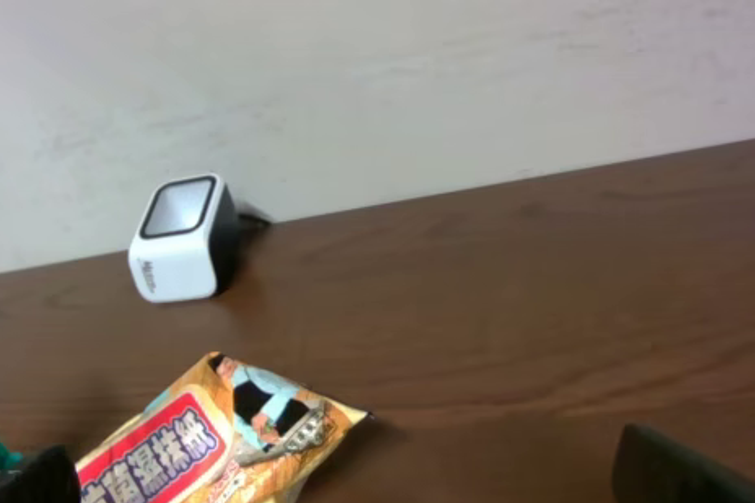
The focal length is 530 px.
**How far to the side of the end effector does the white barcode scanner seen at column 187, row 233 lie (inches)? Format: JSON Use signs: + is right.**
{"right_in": -5.6}

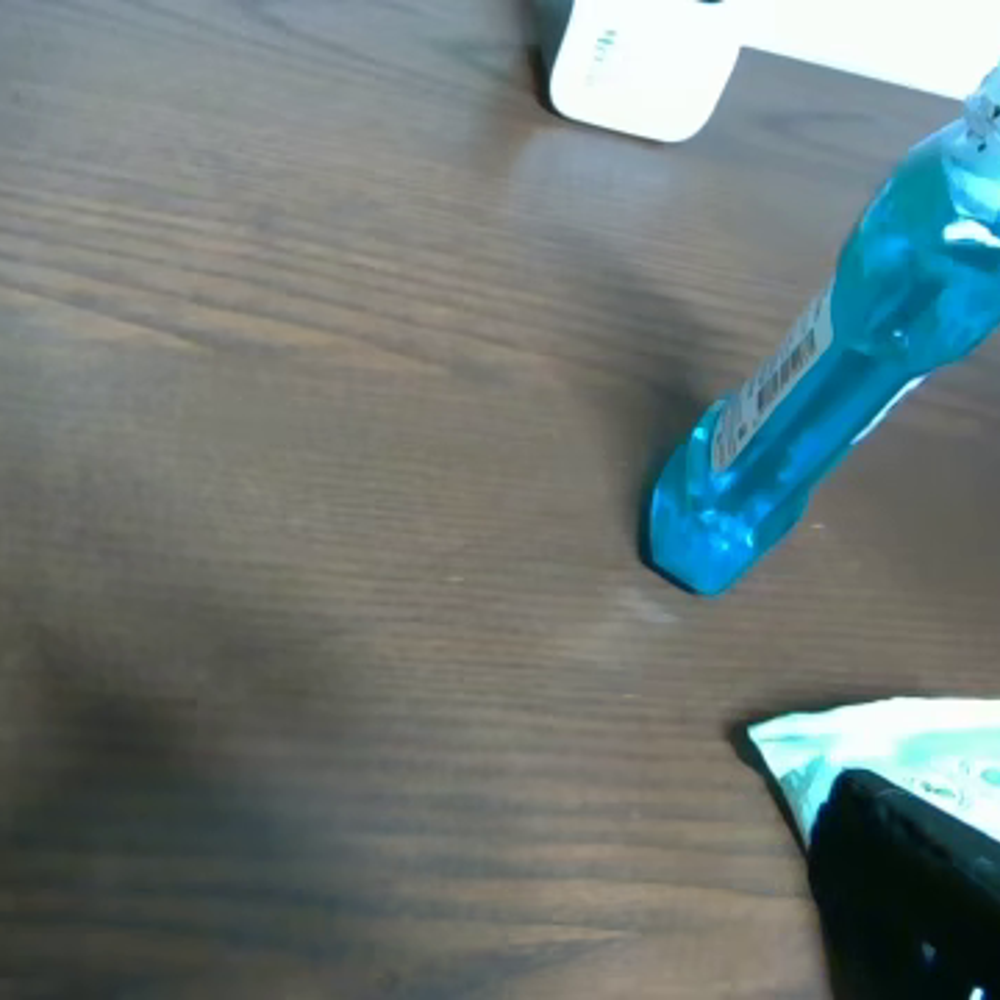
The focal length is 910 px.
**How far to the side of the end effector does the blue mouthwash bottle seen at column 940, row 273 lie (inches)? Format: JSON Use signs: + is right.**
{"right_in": 4.8}

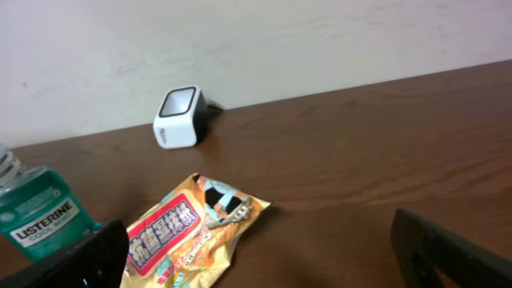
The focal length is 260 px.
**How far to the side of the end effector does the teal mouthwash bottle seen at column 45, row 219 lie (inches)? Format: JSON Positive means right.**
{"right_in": -8.5}

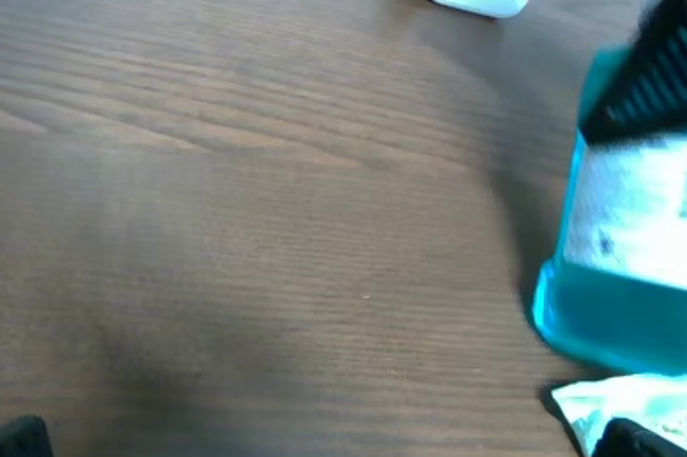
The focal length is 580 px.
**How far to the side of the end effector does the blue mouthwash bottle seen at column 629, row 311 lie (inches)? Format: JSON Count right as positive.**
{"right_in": 5.1}

